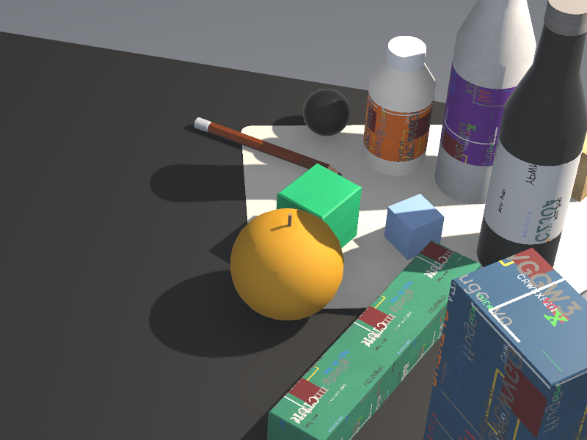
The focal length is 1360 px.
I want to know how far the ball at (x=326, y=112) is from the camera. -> 111.7 centimeters.
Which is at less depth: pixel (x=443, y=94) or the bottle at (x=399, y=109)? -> The bottle at (x=399, y=109).
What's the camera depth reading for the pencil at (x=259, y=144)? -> 111.9 centimeters.
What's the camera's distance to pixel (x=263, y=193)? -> 108.6 centimeters.
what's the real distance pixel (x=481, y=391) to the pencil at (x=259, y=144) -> 38.6 centimeters.
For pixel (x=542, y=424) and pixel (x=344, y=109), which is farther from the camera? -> Pixel (x=344, y=109).
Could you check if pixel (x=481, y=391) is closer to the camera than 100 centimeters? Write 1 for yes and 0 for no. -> 1
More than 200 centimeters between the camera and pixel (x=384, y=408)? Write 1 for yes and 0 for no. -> 0
